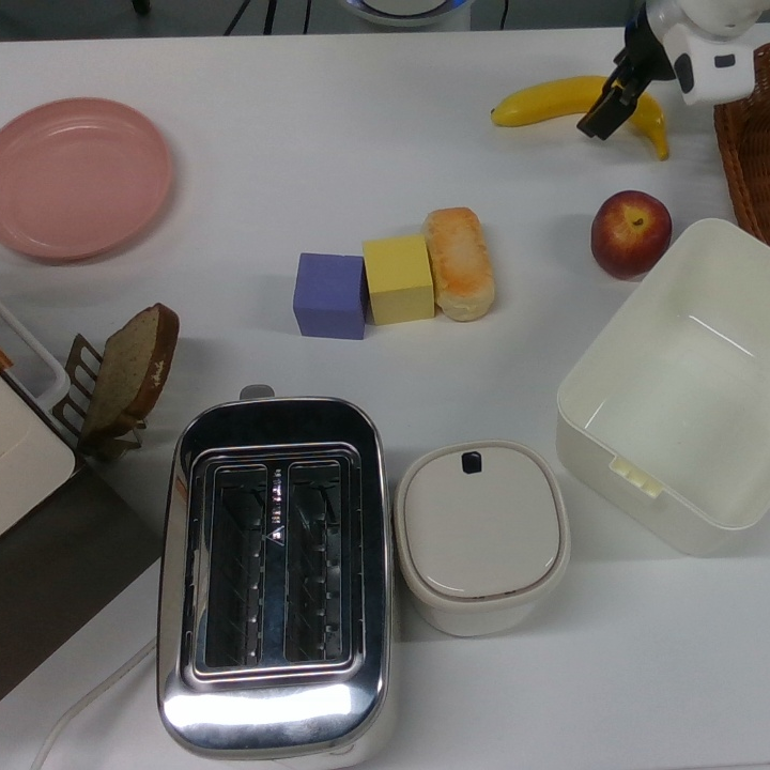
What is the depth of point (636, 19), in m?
0.88
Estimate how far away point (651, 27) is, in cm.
86.5
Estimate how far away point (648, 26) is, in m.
0.86
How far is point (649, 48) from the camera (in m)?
0.88
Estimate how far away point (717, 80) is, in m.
0.83
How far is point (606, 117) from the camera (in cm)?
93.4
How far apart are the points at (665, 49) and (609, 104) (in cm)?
7.7
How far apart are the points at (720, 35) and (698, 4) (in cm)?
3.6
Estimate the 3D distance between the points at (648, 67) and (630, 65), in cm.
3.2
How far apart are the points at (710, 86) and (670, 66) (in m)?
0.07
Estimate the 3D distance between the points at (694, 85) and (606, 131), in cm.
13.2
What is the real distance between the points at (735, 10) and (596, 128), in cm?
20.2
